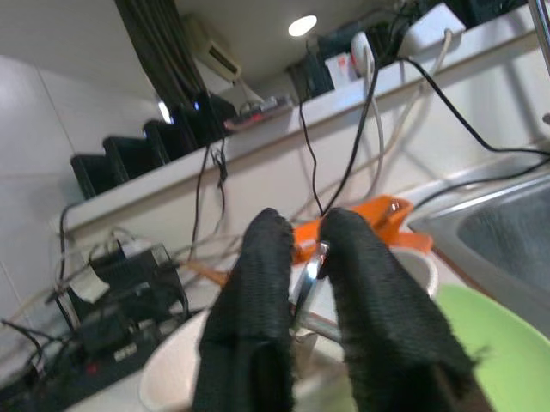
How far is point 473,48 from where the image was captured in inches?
21.07

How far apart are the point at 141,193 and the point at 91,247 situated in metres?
0.163

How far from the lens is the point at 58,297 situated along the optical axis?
567 mm

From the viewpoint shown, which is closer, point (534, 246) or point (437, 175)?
point (534, 246)

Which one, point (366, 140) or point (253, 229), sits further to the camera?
point (366, 140)

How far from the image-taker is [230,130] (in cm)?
59.5

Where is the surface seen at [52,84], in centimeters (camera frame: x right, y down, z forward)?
(-56.9, -31.3, 87.5)

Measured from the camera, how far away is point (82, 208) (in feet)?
2.321

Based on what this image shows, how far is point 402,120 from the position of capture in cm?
52.0

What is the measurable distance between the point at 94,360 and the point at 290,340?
0.436 meters

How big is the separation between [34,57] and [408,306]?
1079mm

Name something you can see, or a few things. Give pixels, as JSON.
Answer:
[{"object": "thin metal utensil handle", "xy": [306, 283]}]

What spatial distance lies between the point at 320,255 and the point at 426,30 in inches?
21.79

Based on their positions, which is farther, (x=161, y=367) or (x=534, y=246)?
(x=534, y=246)

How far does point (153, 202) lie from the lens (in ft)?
2.294

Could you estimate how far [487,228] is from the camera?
483 mm

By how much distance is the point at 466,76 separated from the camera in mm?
565

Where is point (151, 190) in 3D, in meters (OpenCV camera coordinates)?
(-0.244, -0.034, 0.673)
